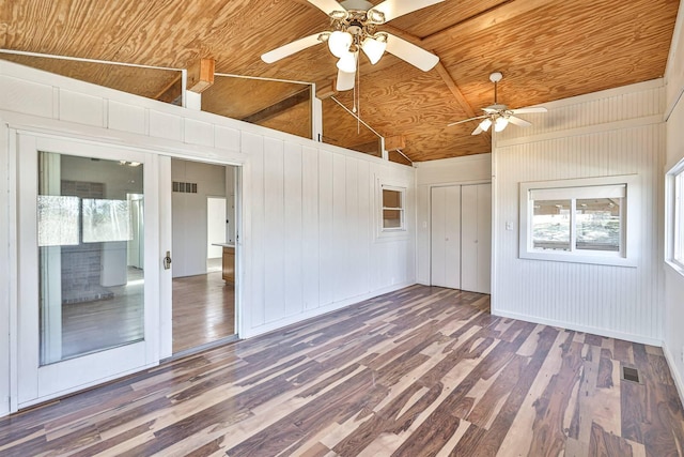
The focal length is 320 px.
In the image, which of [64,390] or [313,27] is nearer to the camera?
[64,390]

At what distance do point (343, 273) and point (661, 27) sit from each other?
175 inches

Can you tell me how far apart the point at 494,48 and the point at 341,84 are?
2010mm

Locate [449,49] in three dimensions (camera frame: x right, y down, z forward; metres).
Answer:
(1.22, -2.03, 3.63)

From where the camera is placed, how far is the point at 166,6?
2.49 meters

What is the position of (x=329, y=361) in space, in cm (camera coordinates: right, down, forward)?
(-12, 133, 320)

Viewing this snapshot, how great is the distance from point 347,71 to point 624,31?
291 centimetres

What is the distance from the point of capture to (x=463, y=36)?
11.2 feet

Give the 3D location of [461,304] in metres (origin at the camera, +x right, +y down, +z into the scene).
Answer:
(1.98, 1.26, 5.30)

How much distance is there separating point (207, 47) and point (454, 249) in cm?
536

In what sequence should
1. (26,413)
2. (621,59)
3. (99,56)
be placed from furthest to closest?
(621,59) → (99,56) → (26,413)

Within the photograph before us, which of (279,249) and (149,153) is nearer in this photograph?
(149,153)

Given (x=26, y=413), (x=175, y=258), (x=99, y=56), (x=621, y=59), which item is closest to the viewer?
(x=26, y=413)

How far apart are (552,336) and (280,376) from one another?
3291 millimetres

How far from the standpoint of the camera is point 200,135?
334 cm

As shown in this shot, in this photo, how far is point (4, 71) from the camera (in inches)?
89.4

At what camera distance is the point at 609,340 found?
379 centimetres

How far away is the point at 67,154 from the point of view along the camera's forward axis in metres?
2.60

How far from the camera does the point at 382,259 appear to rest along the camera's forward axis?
5910 mm

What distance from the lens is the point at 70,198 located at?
2.65 meters

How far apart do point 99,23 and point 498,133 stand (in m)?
4.73

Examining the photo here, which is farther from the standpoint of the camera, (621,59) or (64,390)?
(621,59)

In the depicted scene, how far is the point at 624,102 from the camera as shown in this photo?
3.75 metres
